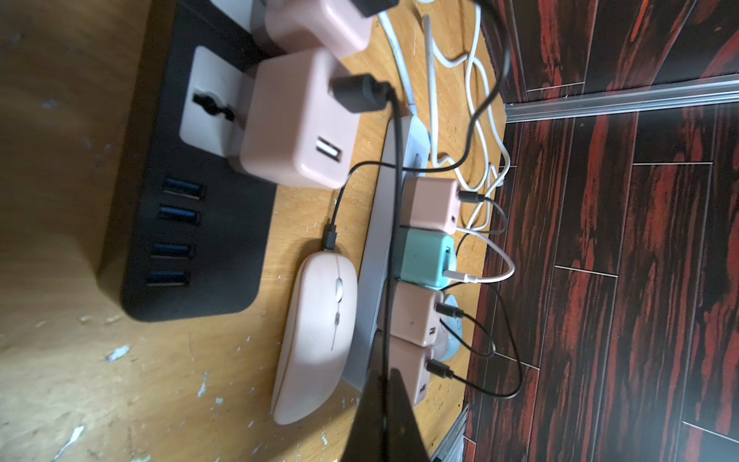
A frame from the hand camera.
Prompt: Camera distance of point column 397, row 61?
A) 0.142 m B) 0.087 m C) 0.234 m
Response: C)

Prompt: Camera distance of the pink cube charger located at column 295, row 119?
A) 0.043 m B) 0.170 m C) 0.085 m D) 0.021 m
Response: C)

Prompt: Camera distance of point column 536, row 193?
A) 0.629 m B) 0.204 m C) 0.432 m D) 0.297 m
Response: A)

Prompt: Camera distance of point column 522, row 309?
A) 0.622 m B) 0.361 m
Response: A)

